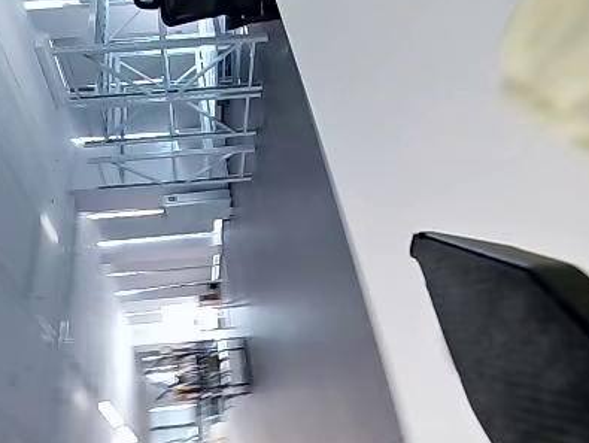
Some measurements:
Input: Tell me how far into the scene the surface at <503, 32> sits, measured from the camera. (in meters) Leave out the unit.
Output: 0.321
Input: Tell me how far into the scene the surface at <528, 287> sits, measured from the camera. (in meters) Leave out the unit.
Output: 0.067
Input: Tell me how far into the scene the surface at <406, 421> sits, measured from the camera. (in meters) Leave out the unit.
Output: 0.463
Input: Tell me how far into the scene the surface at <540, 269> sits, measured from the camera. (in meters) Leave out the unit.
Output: 0.068
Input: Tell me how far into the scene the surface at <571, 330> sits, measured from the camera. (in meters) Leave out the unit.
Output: 0.060
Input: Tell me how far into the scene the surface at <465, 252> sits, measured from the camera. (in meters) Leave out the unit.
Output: 0.083
